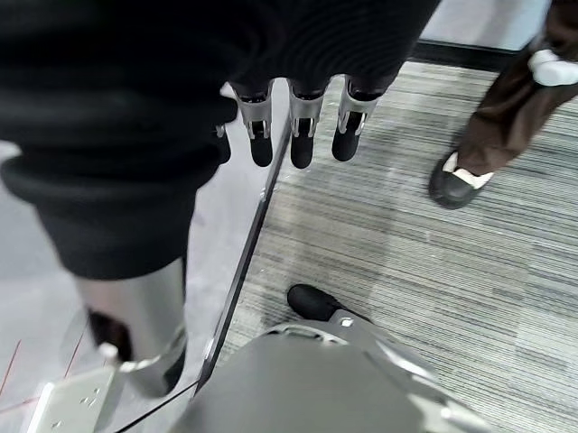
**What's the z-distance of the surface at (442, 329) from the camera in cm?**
approximately 54.0 centimeters

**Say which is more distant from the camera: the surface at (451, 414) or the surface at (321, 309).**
the surface at (321, 309)

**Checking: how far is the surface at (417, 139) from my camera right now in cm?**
approximately 61.6 centimeters

